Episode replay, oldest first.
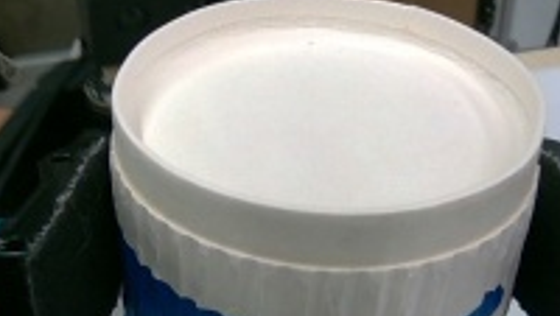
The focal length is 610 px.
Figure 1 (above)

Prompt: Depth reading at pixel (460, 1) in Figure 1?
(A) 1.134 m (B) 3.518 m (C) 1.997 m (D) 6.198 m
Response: C

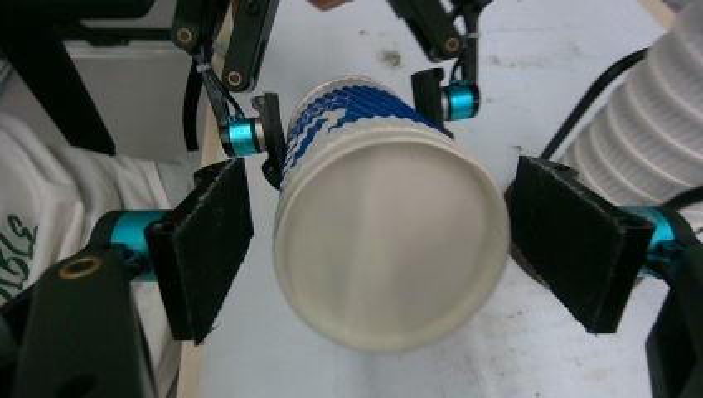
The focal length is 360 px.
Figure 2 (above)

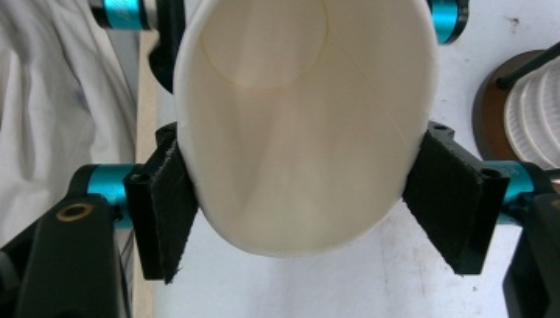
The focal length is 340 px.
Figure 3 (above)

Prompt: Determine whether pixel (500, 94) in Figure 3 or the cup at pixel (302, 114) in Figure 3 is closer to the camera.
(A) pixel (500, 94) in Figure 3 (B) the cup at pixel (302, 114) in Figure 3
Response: B

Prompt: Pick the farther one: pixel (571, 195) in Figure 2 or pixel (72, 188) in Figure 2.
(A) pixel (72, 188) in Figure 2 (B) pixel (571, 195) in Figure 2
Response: A

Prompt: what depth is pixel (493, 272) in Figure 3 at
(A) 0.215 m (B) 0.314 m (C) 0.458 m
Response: A

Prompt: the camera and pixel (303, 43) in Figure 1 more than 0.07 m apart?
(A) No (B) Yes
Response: B

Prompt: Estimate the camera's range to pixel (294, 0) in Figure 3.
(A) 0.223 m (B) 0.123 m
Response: B

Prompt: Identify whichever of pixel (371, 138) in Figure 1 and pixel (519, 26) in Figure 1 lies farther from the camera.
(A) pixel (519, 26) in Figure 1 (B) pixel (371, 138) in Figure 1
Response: A

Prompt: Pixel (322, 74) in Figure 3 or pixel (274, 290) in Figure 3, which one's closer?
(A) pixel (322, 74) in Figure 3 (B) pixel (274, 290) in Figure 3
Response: A

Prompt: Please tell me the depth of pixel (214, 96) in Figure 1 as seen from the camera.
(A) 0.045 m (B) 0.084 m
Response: B

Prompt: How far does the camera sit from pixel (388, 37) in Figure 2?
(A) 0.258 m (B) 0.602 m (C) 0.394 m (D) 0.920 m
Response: C

